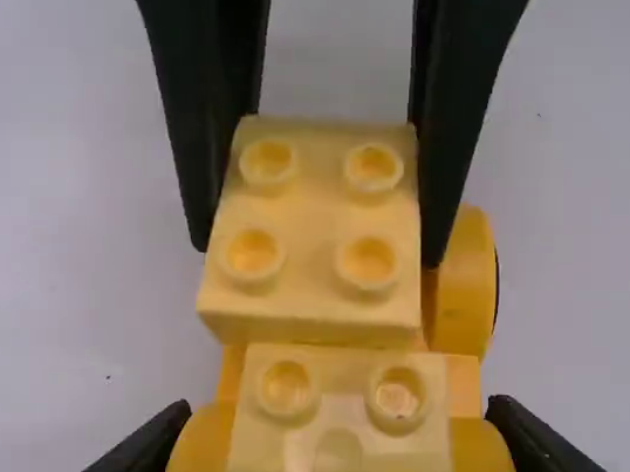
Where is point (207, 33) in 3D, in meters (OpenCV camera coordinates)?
(-0.015, -0.028, 0.065)

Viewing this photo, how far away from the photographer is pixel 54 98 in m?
0.164

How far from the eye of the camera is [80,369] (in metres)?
0.113

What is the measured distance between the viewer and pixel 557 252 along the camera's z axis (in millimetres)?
126

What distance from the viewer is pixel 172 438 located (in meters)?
0.076

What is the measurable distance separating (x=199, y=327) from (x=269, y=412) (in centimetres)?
5.5

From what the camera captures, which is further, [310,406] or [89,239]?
[89,239]

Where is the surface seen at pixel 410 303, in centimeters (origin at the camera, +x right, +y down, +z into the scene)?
(1.4, 1.0, 6.6)

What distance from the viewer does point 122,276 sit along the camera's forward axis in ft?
0.413

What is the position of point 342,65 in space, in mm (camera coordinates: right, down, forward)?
(10, -63, 170)

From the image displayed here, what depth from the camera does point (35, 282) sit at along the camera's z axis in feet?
0.413

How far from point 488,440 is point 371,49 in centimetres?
14.7

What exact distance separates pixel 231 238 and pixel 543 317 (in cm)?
8.8

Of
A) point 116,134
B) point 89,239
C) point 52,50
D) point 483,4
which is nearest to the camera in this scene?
point 483,4

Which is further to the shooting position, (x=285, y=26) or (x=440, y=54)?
(x=285, y=26)

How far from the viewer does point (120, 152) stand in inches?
5.90

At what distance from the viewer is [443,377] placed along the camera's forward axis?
0.230 feet

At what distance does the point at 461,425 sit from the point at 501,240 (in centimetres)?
6.9

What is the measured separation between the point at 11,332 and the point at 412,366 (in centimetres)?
10.5

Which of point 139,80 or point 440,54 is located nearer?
point 440,54

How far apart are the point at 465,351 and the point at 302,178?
0.048 meters

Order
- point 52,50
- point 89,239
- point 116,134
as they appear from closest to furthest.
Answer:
1. point 89,239
2. point 116,134
3. point 52,50

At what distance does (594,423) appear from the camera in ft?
0.332
